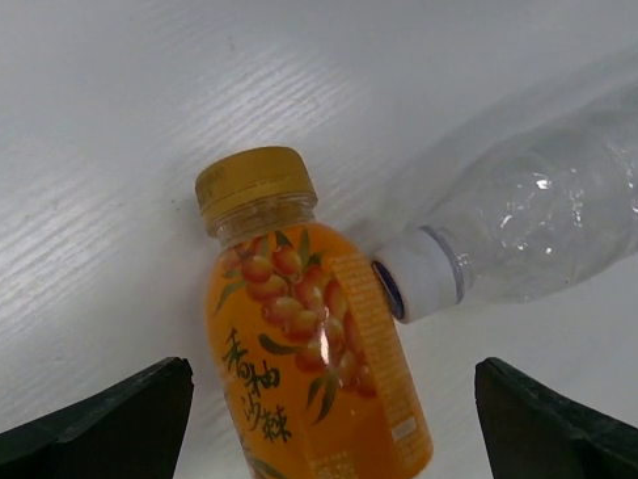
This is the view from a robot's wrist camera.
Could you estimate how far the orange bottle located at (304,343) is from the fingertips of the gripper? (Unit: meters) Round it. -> 0.01
